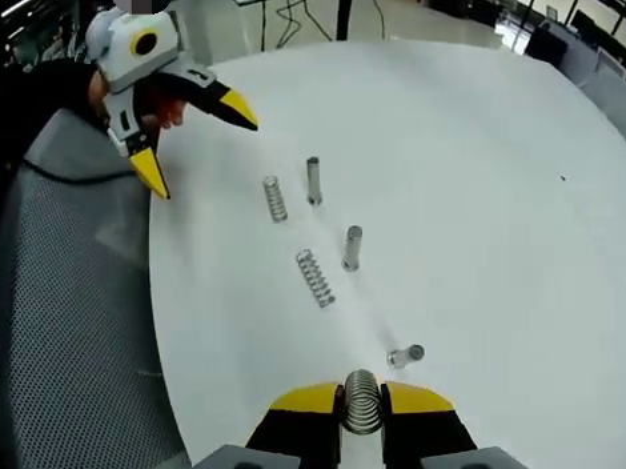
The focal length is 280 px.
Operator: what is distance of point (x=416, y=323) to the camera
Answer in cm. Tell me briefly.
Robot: Looks like 22.5 cm.
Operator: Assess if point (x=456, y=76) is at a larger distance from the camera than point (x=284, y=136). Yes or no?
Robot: yes
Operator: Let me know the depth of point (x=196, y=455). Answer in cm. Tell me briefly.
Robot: I'd say 17.5 cm.
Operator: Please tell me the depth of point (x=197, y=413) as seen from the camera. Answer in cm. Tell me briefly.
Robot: I'd estimate 19.5 cm.
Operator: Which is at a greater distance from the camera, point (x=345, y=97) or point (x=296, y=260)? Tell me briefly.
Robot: Point (x=345, y=97) sits farther back.
